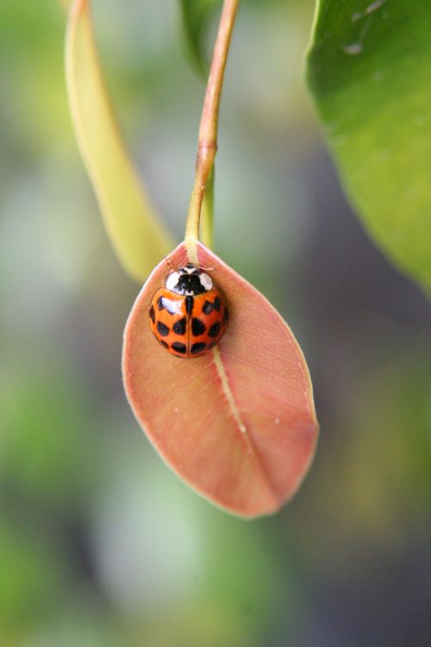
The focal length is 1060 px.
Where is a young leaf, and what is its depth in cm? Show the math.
Location: (224, 398)
Opposite edges: (167, 258), (273, 509)
Size in pixels = sqrt((273 - 167)^2 + (509 - 258)^2) = 272 px
Real size ≈ 1.9 cm
Distance from the camera = focal length * real size / size in pixels = 1060 * 1.9 / 272 = 7.4 cm
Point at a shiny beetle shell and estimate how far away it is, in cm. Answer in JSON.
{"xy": [188, 312], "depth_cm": 8.1}
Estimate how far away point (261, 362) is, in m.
0.07
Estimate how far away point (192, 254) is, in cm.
7.0
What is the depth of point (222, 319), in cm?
7.5
